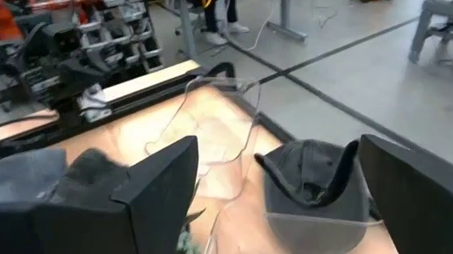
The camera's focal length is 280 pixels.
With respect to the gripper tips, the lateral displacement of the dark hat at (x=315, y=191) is 102 millimetres right.
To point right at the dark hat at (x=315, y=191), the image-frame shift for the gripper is down.
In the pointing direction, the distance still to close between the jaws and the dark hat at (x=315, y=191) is 299 millimetres.
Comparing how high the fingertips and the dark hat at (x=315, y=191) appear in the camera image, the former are higher.
